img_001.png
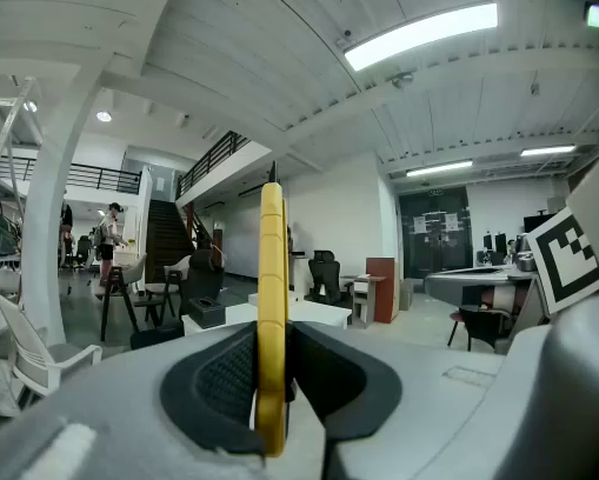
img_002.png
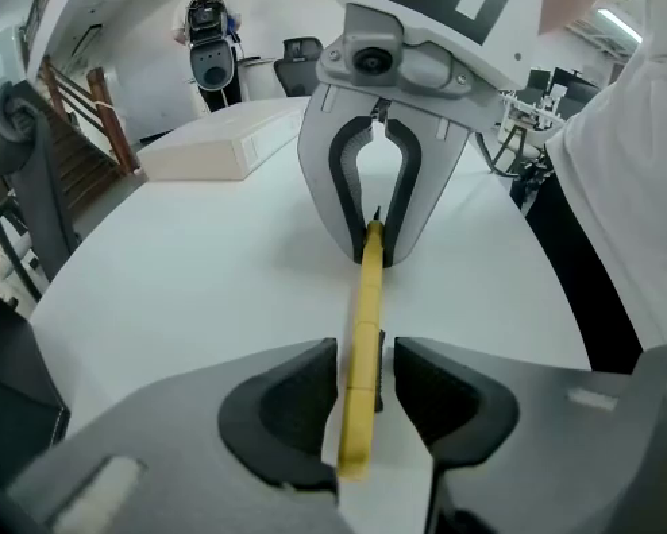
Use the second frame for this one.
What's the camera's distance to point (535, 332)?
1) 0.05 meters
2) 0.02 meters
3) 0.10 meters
3
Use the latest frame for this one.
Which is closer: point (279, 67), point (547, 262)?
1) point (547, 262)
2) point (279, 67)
1
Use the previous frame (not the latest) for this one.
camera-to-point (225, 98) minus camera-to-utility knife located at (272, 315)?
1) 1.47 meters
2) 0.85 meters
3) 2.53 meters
1
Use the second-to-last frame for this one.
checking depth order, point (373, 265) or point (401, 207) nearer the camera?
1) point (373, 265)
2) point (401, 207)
1
